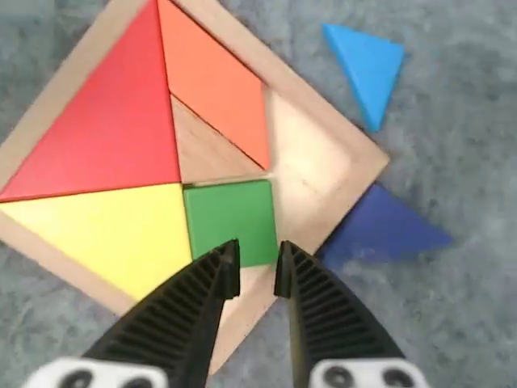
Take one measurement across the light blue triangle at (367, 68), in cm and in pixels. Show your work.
True span ≈ 2.4 cm
Opposite edges: (348, 78), (403, 52)
Span in the image = sqrt((403 - 348)^2 + (78 - 52)^2) = 61 px
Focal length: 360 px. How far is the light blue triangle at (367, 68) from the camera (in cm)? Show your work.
Distance = focal length * true span / span in the image = 360 * 2.4 / 61 = 14.2 cm
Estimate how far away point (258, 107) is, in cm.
15.0
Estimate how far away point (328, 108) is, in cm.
15.0
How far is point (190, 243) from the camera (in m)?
0.151
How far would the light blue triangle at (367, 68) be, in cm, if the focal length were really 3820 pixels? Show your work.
Distance = focal length * true span / span in the image = 3820 * 2.4 / 61 = 150.3 cm
